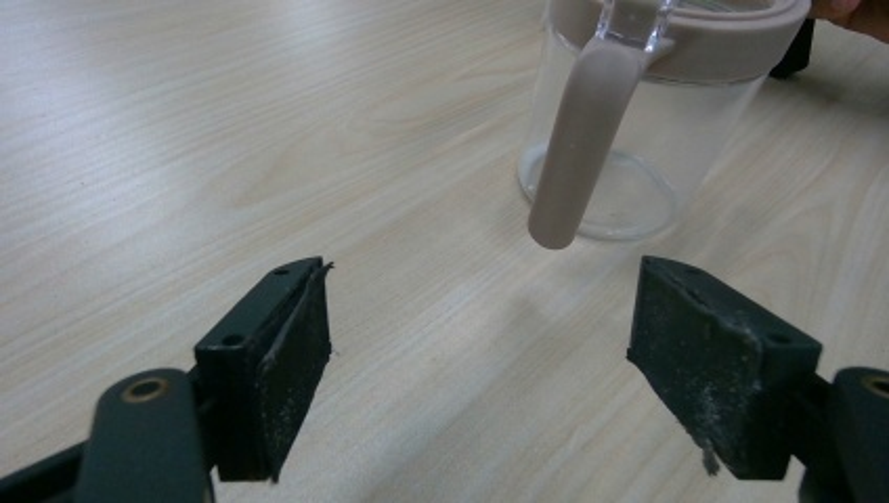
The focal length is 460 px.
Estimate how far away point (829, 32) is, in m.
0.369
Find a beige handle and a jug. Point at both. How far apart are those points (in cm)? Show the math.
Beige handle: at (609, 66), depth ≈ 12.2 cm
Jug: at (655, 68), depth ≈ 13.5 cm
Difference across the image ≈ 1.9 cm
Depth difference = 13.5 − 12.2 = 1.3 cm
Distance = √(difference across the image² + depth difference²) = √(1.9² + 1.3²) = 2.3 cm
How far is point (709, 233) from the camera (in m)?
0.206
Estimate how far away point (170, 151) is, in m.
0.224
